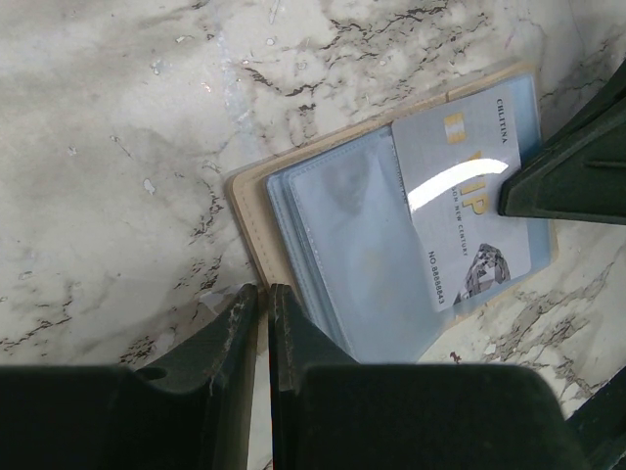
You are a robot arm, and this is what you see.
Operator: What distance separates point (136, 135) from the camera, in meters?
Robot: 0.127 meters
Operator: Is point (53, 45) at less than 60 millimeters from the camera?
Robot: no
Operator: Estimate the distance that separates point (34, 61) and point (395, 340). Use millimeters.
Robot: 156 millimeters
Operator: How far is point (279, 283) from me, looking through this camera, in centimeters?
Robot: 15.4 centimeters
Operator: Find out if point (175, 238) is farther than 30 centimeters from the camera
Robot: no
